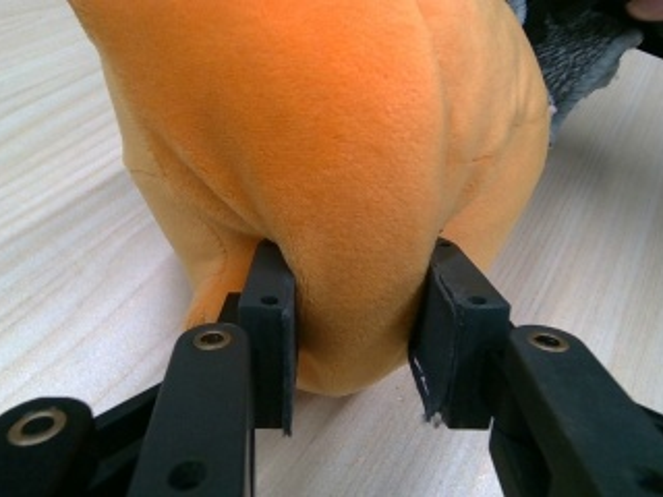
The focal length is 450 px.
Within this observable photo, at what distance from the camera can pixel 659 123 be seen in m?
0.278

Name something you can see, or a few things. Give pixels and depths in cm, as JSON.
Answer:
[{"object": "orange plush", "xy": [353, 174], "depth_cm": 7.5}]

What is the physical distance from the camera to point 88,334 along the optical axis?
0.138 metres

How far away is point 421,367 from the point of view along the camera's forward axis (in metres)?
0.092

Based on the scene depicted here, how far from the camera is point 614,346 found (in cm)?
16.8

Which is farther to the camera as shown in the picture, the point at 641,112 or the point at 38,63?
the point at 641,112

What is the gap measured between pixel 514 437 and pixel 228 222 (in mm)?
66

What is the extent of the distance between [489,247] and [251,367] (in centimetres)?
7.7

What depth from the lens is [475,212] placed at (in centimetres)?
10.4

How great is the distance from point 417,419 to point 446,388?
0.066 metres

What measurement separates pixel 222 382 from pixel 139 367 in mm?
89

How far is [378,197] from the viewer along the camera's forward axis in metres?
0.077

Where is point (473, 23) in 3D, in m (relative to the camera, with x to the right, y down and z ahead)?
(0.031, -0.049, 0.099)

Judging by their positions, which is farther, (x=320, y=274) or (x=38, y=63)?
(x=38, y=63)

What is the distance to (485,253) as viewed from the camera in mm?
121

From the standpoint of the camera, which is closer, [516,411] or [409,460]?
[516,411]

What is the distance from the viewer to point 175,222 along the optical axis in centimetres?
10.8

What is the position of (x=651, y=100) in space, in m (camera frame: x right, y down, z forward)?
(0.206, -0.095, 0.295)
